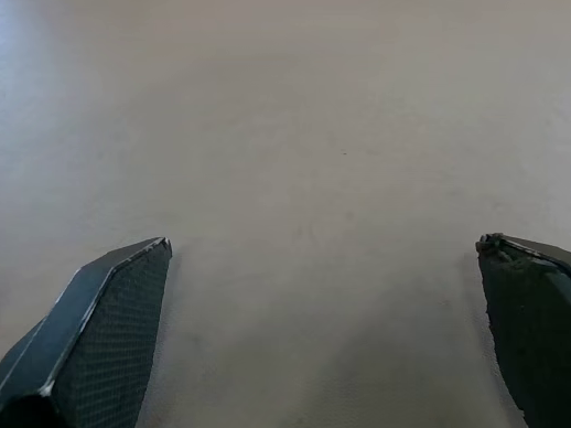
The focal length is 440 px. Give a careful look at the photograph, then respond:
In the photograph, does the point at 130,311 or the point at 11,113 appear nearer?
the point at 130,311

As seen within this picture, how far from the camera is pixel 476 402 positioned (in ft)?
0.274

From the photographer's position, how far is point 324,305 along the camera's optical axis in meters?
0.100

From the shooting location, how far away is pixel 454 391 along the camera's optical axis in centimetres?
8.5

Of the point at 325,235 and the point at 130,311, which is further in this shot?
the point at 325,235

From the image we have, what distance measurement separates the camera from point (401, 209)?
0.121m

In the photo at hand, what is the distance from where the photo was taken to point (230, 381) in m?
0.087

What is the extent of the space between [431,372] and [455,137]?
0.086 metres

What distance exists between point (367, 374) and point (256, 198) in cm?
5.8

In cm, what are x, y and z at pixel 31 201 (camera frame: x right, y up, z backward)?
(-7.3, 0.4, -12.3)

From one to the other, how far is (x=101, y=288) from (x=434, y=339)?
0.223ft

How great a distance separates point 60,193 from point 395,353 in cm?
10.2

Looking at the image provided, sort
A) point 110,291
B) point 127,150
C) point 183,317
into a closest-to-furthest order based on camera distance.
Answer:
1. point 110,291
2. point 183,317
3. point 127,150

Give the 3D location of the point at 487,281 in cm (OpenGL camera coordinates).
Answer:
(4.3, -1.4, -9.2)

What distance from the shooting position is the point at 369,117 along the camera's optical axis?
0.508 ft

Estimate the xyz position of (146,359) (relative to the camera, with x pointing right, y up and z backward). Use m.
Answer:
(-0.028, -0.029, -0.085)

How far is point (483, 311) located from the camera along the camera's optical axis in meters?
0.099

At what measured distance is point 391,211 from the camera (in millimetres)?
121

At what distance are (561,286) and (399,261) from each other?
42 millimetres

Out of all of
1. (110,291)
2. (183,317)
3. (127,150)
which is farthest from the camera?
(127,150)

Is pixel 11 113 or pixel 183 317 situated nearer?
pixel 183 317

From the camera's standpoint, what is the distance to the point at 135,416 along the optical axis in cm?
7.8
